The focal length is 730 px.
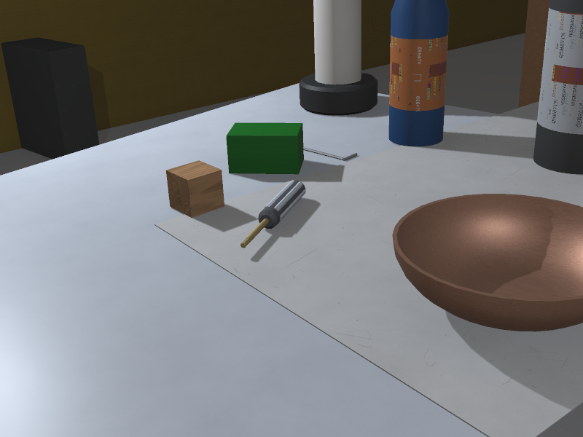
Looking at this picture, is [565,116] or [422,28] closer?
[565,116]

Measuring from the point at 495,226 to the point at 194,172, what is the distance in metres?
0.259

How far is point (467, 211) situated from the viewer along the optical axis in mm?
551

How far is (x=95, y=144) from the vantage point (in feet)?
8.829

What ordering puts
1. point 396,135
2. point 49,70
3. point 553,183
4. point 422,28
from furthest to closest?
point 49,70
point 396,135
point 422,28
point 553,183

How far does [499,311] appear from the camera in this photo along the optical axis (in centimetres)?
41.9

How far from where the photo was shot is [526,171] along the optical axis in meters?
0.716

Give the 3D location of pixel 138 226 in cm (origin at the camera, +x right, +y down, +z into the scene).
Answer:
(-13.2, 0.7, 63.3)

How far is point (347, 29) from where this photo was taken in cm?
89.4

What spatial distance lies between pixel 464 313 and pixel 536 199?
0.486 ft

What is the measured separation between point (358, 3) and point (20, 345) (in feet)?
1.970

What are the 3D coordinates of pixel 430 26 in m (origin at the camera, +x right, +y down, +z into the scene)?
(0.141, -0.195, 0.743)

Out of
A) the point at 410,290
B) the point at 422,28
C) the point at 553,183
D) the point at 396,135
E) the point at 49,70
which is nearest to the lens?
the point at 410,290

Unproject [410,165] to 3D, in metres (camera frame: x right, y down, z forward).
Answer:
(0.121, -0.053, 0.742)

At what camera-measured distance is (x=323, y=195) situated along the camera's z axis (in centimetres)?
67.8

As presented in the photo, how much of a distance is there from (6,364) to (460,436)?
0.895 ft

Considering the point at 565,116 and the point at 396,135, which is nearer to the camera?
the point at 565,116

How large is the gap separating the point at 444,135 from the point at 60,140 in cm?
204.3

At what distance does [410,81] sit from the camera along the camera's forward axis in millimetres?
768

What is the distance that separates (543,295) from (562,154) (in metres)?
0.254

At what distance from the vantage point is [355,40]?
90.5cm

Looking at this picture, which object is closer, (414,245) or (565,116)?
(414,245)

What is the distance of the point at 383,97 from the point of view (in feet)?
3.236
